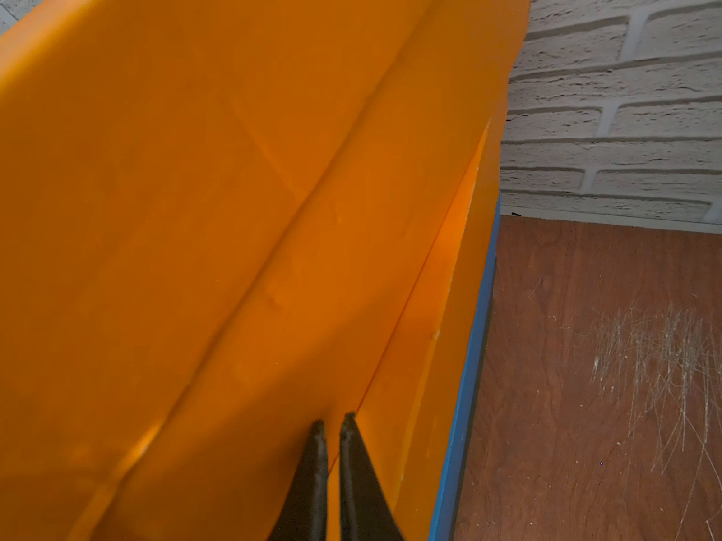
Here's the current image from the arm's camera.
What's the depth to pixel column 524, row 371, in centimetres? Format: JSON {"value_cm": 42.4}
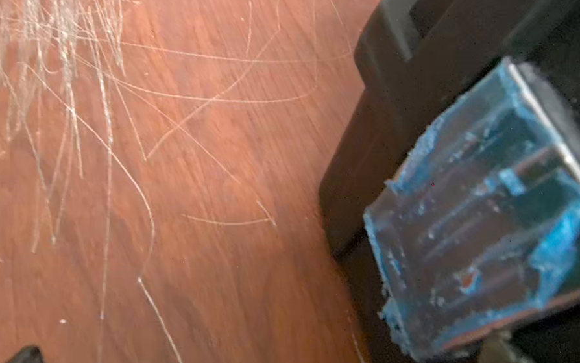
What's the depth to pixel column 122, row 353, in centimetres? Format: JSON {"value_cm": 17.0}
